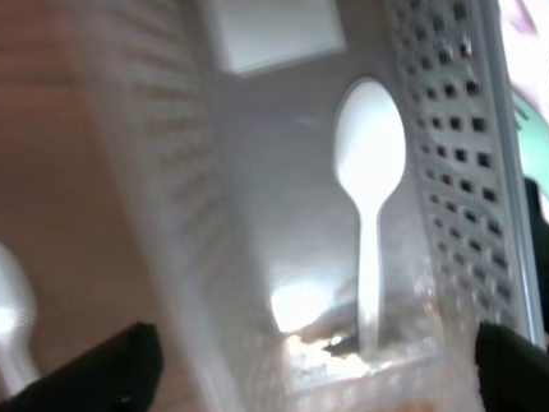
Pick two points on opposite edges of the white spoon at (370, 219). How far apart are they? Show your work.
Real size ≈ 16.1 cm
Edge pixels: (370, 79), (370, 355)
Size in the image = 355 - 79 = 276 px
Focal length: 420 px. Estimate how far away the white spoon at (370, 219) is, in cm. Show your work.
Distance from the camera = focal length · real size / size in the image = 420 · 16.1 / 276 = 24.5 cm
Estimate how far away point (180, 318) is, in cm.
24.0
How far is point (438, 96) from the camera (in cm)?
17.7
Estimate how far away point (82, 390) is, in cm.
6.7
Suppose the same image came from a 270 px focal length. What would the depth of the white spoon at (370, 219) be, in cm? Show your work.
Distance from the camera = focal length · real size / size in the image = 270 · 16.1 / 276 = 15.8 cm
